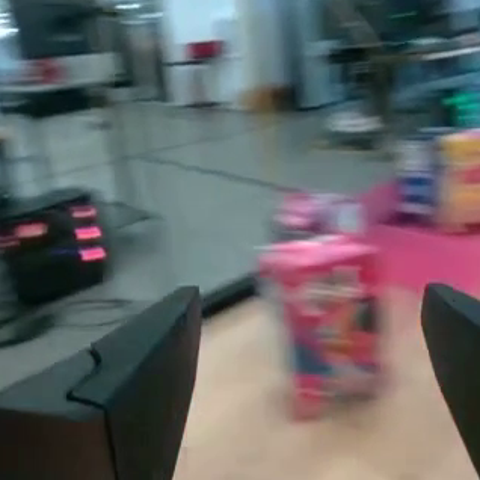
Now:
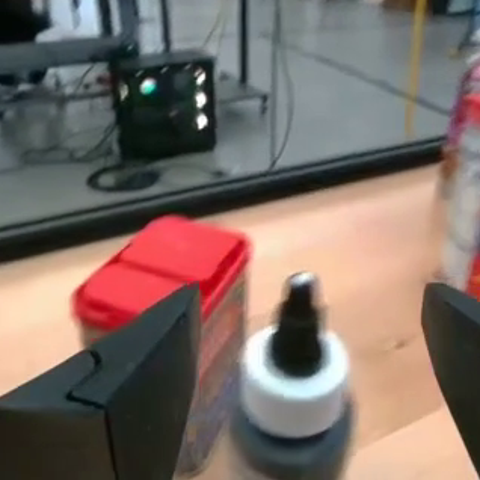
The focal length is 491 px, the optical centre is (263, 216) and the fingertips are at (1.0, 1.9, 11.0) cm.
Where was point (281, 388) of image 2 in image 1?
out of view
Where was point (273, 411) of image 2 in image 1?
out of view
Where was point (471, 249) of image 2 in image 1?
[292, 369]
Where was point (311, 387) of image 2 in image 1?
out of view
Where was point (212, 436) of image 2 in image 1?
out of view
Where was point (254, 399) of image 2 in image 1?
out of view
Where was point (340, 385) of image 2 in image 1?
out of view
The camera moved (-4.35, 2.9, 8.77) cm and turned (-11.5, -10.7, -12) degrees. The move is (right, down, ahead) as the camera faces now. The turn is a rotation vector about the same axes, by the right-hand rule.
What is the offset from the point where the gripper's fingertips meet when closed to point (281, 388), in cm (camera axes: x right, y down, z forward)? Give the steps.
Same point in image 1: out of view, so can't triangulate
Estimated depth ≈ 12.4 cm
Right of the camera = (x − centre x) × depth / focal length = (281 − 263) × 12.4 / 491 = 0.5 cm
Down from the camera = (y − centre y) × depth / focal length = (388 − 216) × 12.4 / 491 = 4.3 cm
Offset = (right, down, depth) − fingertips = (0.5, 4.3, 12.4) − (1.0, 1.9, 11.0) = (-0.5, 2.4, 1.4) cm
Between the fingers? no
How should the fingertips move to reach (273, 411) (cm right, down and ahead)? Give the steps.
Same point in image 1: out of view, so can't triangulate
Estimated depth ≈ 12.6 cm
Right of the camera = (x − centre x) × depth / focal length = (273 − 263) × 12.6 / 491 = 0.3 cm
Down from the camera = (y − centre y) × depth / focal length = (411 − 216) × 12.6 / 491 = 5.0 cm
Offset = (right, down, depth) − fingertips = (0.3, 5.0, 12.6) − (1.0, 1.9, 11.0) = (-0.7, 3.1, 1.6) cm
Between the fingers? no
